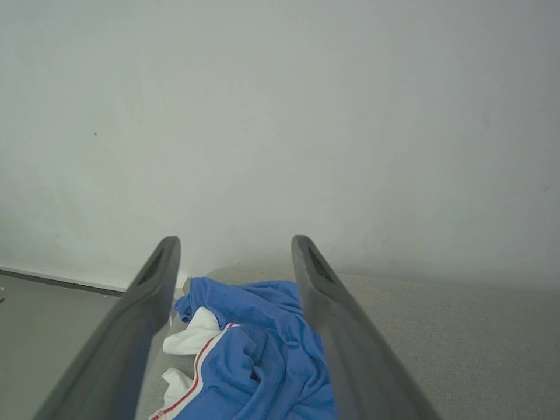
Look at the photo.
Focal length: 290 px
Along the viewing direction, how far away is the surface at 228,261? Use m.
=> That's 0.701 m.
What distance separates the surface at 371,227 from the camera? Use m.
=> 0.553 m, roughly.
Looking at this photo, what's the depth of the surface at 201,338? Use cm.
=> Its depth is about 35.5 cm.
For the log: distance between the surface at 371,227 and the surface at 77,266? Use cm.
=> Roughly 91.5 cm in a straight line.
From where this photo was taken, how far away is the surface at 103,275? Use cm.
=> Maybe 89.0 cm.
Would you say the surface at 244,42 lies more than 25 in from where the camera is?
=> no
